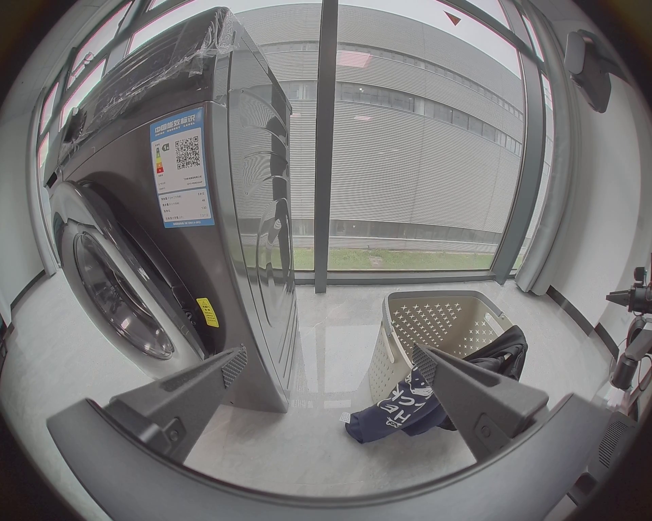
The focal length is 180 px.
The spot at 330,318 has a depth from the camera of 84.0 centimetres.
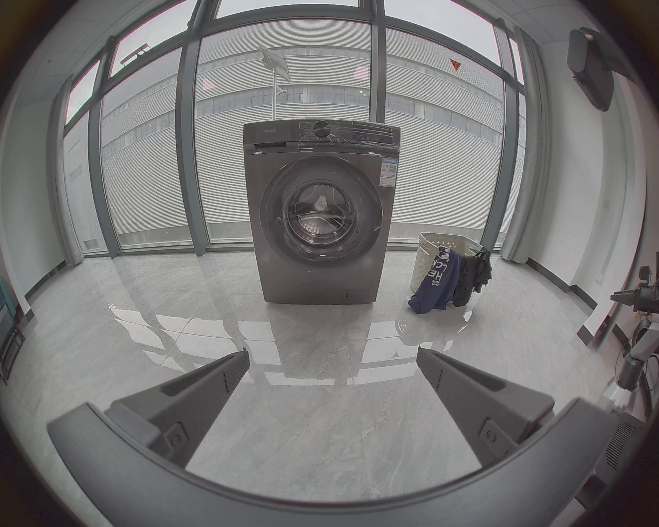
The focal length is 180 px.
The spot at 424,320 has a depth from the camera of 83.6 centimetres.
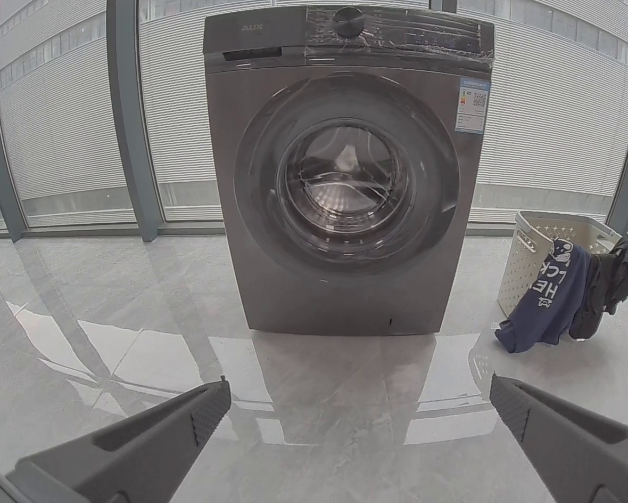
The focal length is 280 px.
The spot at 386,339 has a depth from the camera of 80.6 centimetres.
